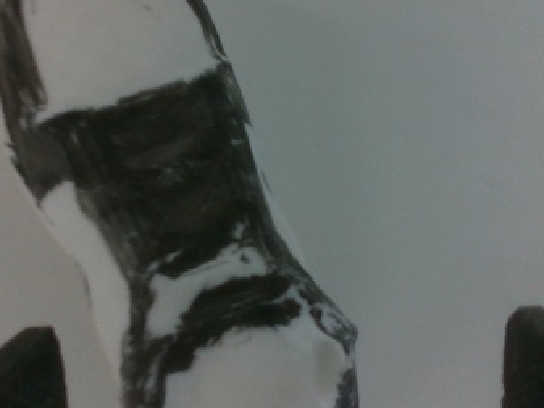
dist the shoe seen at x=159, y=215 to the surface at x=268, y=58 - 79 mm
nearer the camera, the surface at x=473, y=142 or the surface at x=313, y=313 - The surface at x=313, y=313
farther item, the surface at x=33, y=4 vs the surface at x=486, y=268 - The surface at x=486, y=268
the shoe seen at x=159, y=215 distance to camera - 138 mm
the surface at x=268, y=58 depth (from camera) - 202 mm
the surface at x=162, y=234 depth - 137 mm
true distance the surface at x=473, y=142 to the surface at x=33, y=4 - 135 mm
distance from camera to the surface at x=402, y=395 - 222 mm
